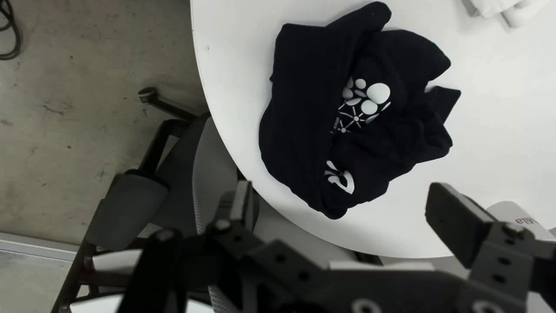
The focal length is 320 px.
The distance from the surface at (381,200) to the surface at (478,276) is 494 millimetres.
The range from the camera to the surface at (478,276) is 86 millimetres.
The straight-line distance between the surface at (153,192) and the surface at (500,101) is 627 millimetres.
